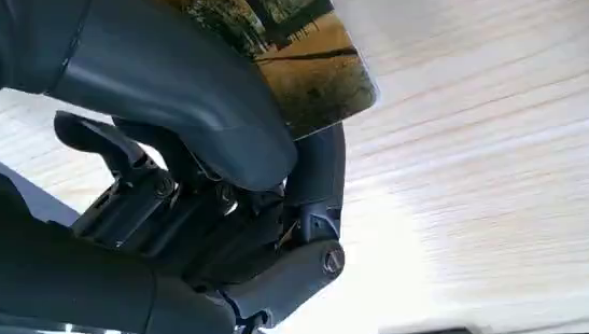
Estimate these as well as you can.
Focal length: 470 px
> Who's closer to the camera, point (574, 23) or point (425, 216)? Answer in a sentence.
Point (574, 23) is closer.
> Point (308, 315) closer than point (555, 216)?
nope
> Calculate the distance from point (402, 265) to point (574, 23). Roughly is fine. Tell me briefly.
168 mm or so.
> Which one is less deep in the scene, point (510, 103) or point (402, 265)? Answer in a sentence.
The closer one is point (510, 103).
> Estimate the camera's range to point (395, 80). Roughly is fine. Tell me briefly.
146 mm, roughly.
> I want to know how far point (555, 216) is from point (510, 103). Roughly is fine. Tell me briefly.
Just about 82 mm.
